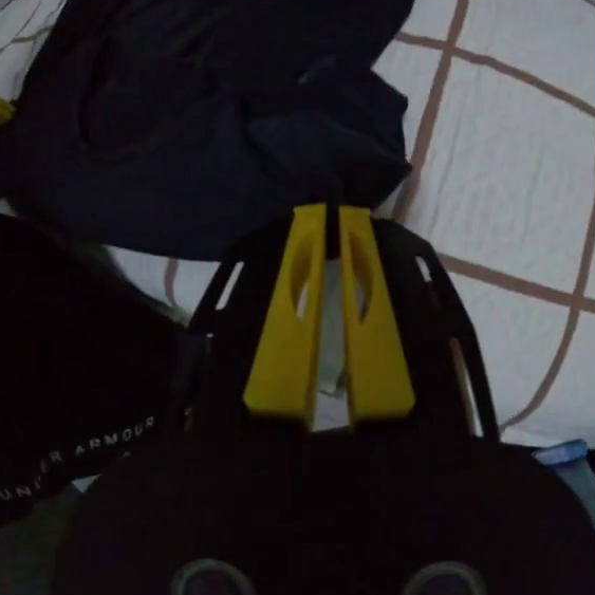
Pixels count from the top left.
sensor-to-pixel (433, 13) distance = 24 centimetres
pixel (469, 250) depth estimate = 28 centimetres
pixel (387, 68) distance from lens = 27 centimetres
